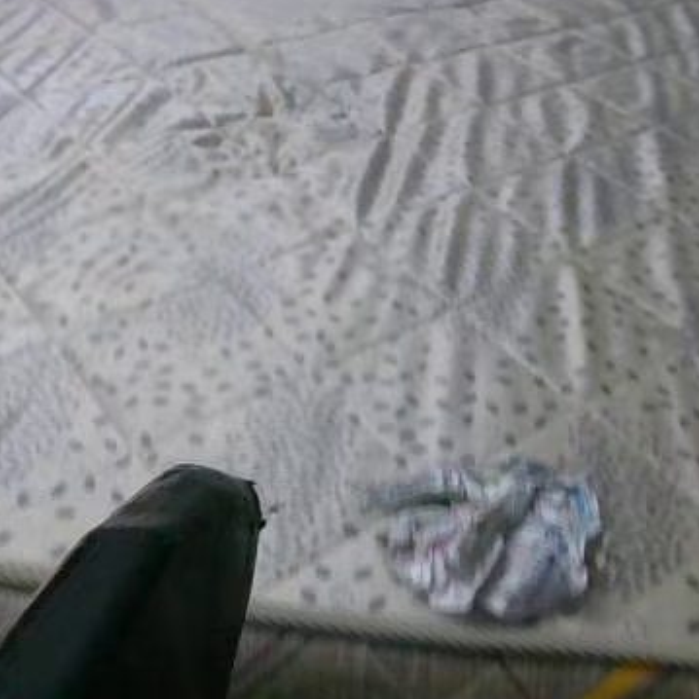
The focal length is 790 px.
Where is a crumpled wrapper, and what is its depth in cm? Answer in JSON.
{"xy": [487, 544], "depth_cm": 32.9}
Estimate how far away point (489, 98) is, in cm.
65.2
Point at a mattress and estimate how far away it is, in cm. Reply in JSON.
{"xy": [479, 242], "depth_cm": 51.0}
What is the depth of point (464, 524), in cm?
33.4
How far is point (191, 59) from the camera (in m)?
0.667
